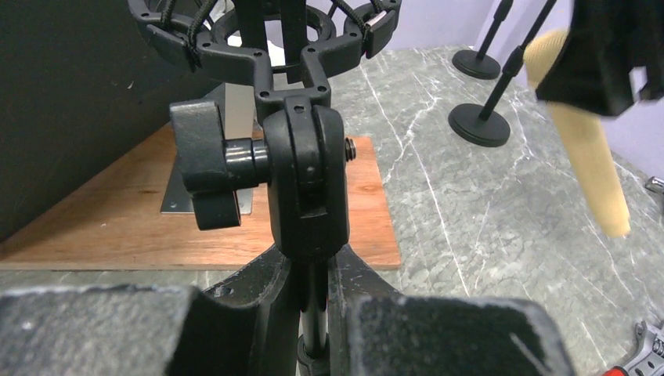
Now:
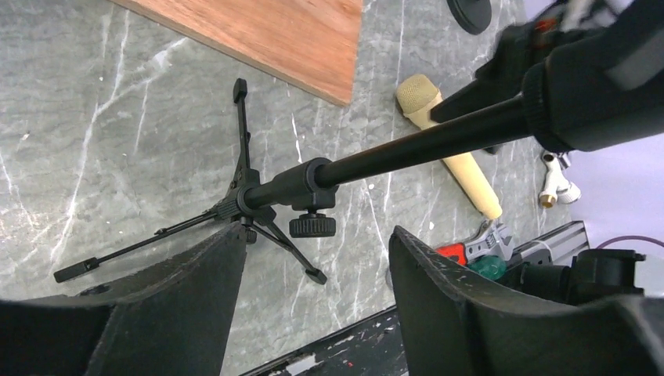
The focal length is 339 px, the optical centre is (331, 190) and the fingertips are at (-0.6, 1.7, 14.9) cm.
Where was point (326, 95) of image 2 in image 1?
[376, 266]
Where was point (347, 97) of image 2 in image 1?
[396, 259]
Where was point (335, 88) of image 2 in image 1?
[382, 257]
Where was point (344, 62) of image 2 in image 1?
[382, 230]
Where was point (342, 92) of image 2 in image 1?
[389, 256]
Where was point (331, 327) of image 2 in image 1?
out of view
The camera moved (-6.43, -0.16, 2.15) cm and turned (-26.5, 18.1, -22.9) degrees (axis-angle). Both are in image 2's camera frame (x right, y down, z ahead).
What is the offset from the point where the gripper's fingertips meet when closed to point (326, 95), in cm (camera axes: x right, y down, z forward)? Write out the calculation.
Match in image 1: (376, 266)
Lens distortion: small
With the camera's turn undone = (376, 266) rotated by (26.5, -18.1, 22.9) degrees = (267, 99)
Disparity in x = 267 − 326 = -59 px
Pixels from centre = 267 − 331 = -64 px
Depth = (focal length × move right − pixels from centre × move ahead) / disparity = (339 × (-6.43) − (-64) × 2.15) / (-59) = (-2179.77 − (-137.6)) / (-59) = -2042.17 / (-59) = 34.6 cm
Right of the camera = (x − centre x) × depth / focal length = (326 − 331) × 34.6 / 339 = -0.5 cm
Down from the camera = (y − centre y) × depth / focal length = (95 − 190) × 34.6 / 339 = -9.7 cm
From the fingertips = (right, down, depth) − fingertips = (-0.5, -9.7, 34.6) − (-0.6, 1.7, 14.9) = (0.1, -11.4, 19.7) cm
Would the fingertips close on that exact spot? no
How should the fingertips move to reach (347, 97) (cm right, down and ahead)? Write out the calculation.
Match in image 1: (396, 259)
Lens distortion: small
With the camera's turn undone = (396, 259) rotated by (26.5, -18.1, 22.9) degrees = (289, 100)
Disparity in x = 289 − 347 = -58 px
Pixels from centre = 289 − 331 = -42 px
Depth = (focal length × move right − pixels from centre × move ahead) / disparity = (339 × (-6.43) − (-42) × 2.15) / (-58) = (-2179.77 − (-90.3)) / (-58) = -2089.47 / (-58) = 36.0 cm
Right of the camera = (x − centre x) × depth / focal length = (347 − 331) × 36.0 / 339 = 1.7 cm
Down from the camera = (y − centre y) × depth / focal length = (97 − 190) × 36.0 / 339 = -9.9 cm
From the fingertips = (right, down, depth) − fingertips = (1.7, -9.9, 36.0) − (-0.6, 1.7, 14.9) = (2.3, -11.6, 21.1) cm
Would the fingertips close on that exact spot? no
